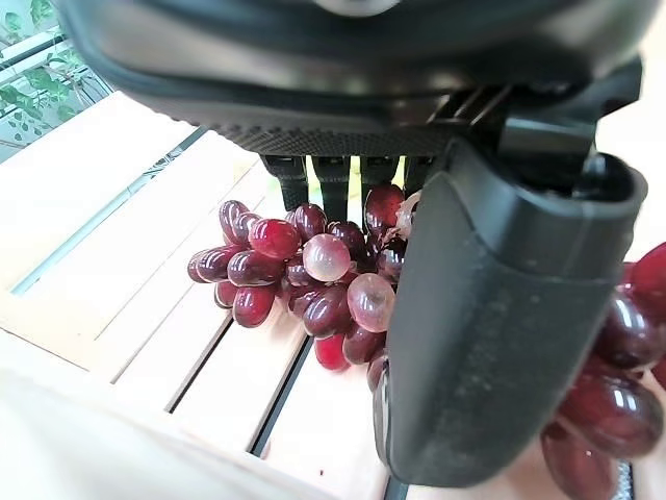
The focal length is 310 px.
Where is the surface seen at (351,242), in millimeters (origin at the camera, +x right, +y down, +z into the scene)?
(0, -9, 148)

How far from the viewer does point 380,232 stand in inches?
5.72

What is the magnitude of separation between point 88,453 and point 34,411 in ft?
0.104

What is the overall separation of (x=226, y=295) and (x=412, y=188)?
0.103 m

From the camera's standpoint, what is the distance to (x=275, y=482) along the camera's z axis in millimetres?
130

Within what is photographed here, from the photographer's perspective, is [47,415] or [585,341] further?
[47,415]

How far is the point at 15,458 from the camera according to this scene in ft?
0.413

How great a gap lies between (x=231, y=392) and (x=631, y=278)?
6.48 inches

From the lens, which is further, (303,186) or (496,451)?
(303,186)

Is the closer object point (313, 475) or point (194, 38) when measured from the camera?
point (194, 38)

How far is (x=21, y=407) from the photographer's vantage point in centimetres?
13.4

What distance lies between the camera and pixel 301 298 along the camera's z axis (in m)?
0.158

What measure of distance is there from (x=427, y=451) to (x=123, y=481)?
0.472ft

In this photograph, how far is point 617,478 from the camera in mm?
100

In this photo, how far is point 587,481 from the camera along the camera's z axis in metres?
0.098

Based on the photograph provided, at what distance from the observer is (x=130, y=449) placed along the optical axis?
0.130m

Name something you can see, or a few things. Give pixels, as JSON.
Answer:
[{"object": "red grapes", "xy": [303, 273]}]

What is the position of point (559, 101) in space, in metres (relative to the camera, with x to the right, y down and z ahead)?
(0.034, -0.026, 0.052)
